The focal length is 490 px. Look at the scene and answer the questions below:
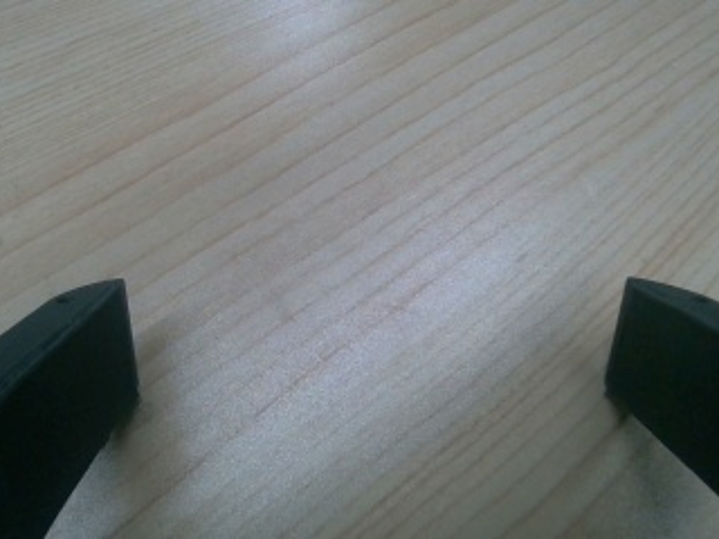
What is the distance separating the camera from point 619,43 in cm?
15.0

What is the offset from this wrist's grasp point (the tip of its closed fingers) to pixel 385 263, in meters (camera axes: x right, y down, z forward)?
(0.006, -0.009, 0.001)

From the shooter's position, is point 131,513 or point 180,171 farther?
point 180,171

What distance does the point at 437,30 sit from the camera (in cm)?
14.8

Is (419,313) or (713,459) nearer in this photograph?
(713,459)

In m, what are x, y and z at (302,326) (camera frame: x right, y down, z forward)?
(-0.013, 0.013, 0.107)

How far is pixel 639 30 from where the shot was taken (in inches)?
6.00

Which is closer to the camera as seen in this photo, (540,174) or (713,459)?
(713,459)

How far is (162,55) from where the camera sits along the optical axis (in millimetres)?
138

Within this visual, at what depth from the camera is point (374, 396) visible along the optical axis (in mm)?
102

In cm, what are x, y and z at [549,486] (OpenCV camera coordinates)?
(3.6, 4.2, 9.7)

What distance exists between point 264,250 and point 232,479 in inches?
1.97

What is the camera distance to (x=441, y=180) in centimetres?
12.6

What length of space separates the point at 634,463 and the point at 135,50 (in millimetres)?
162

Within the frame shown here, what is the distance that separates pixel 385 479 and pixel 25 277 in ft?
0.300

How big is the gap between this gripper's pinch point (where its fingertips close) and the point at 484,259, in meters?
0.031

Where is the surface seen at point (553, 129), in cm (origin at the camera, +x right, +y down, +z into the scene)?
(5.2, -3.8, 13.5)

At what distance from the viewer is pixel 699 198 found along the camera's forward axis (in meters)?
0.127

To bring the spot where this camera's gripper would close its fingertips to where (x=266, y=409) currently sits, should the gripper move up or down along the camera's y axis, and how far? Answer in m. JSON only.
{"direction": "down", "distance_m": 0.021}

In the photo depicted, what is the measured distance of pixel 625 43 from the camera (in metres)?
0.150

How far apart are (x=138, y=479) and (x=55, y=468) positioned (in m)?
0.033

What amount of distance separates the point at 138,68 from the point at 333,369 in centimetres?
10.3

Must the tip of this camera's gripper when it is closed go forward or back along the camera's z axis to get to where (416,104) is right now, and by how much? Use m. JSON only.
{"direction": "forward", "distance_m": 0.022}

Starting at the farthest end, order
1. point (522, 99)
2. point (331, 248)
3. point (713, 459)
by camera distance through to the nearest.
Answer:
point (522, 99), point (331, 248), point (713, 459)

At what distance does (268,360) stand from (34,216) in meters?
0.069

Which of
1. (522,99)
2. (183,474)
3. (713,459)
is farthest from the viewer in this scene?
(522,99)

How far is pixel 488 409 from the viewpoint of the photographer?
0.102m
